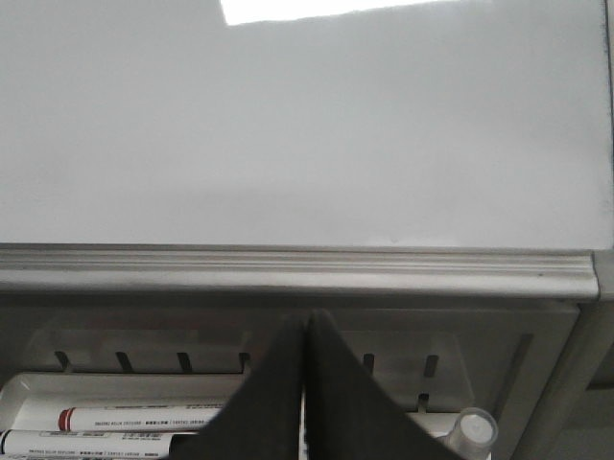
depth of the point at (x=235, y=144)
(in cm) Reply in plain English.
The depth is 19.6 centimetres.
How far from the camera would you say the point at (x=409, y=258) is? (in cm) Reply in plain English.
Looks like 19.1 centimetres.
Estimate how far from the lens the point at (x=219, y=129) is. (in cm) Reply in plain English.
19.6 centimetres or so.
For this image, determine the depth of the point at (x=258, y=219). (in cm) Reply in plain English.
About 19.3 centimetres from the camera.
What's the camera depth reading for the point at (x=370, y=144)? (in cm) Reply in plain English.
Its depth is about 19.4 centimetres.
